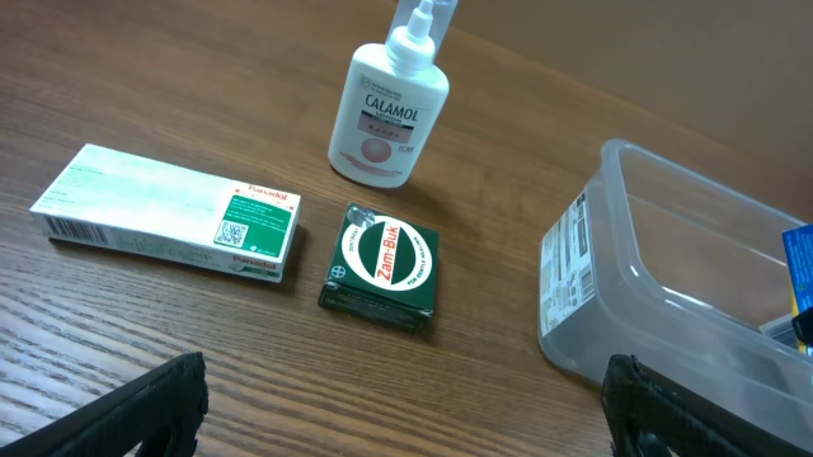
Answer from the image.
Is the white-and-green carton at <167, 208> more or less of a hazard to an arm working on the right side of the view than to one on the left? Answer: less
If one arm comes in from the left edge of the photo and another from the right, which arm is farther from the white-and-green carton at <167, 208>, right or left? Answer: right
